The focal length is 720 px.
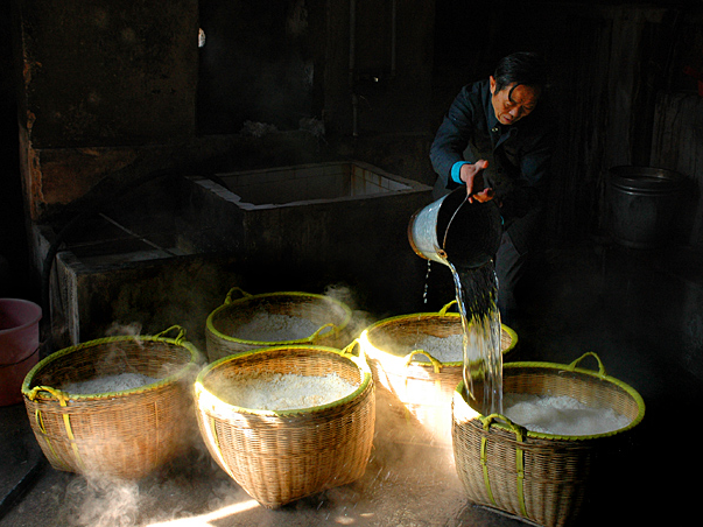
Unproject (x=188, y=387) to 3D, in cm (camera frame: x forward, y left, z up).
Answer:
(397, 90, -68)

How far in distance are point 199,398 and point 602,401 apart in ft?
6.93

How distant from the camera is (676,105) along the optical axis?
6740 millimetres

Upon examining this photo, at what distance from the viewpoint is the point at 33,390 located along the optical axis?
370 cm

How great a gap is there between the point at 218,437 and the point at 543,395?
1.79 meters

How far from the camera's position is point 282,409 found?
3553mm

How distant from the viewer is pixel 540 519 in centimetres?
343

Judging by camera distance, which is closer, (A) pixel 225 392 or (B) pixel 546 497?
(B) pixel 546 497

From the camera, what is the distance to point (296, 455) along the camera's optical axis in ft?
11.4

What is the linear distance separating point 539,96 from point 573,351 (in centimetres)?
239

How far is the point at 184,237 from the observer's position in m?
6.01

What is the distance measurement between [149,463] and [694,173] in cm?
539

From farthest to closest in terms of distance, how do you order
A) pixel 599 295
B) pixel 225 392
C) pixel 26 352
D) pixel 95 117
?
pixel 599 295 → pixel 95 117 → pixel 26 352 → pixel 225 392

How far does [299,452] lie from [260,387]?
65 cm

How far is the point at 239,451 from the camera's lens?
3.51m

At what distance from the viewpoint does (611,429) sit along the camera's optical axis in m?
3.57

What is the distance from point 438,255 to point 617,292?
3541mm

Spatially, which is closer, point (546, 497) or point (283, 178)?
point (546, 497)

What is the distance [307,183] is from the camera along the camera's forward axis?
639 centimetres

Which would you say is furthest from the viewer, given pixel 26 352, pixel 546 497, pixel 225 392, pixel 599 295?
pixel 599 295

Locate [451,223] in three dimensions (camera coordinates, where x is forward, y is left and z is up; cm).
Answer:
(382, -53, 21)

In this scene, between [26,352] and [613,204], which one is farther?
[613,204]

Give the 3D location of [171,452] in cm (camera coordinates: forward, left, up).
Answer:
(402, 100, -106)
